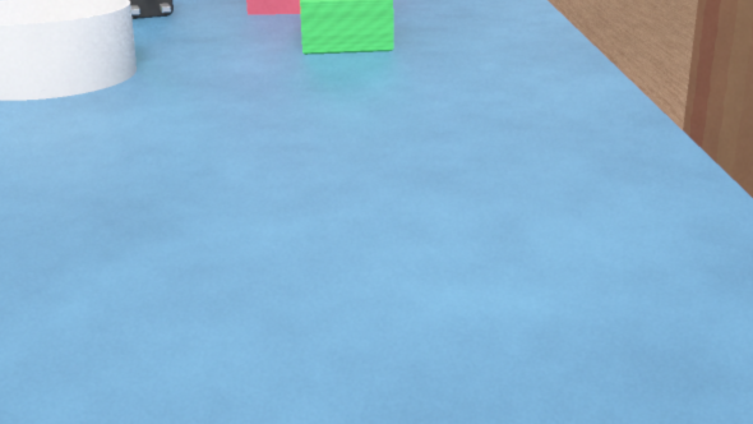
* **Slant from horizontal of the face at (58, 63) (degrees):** 88°
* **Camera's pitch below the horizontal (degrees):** 25°
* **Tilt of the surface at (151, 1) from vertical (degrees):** 0°
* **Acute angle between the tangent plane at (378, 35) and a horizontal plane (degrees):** 90°
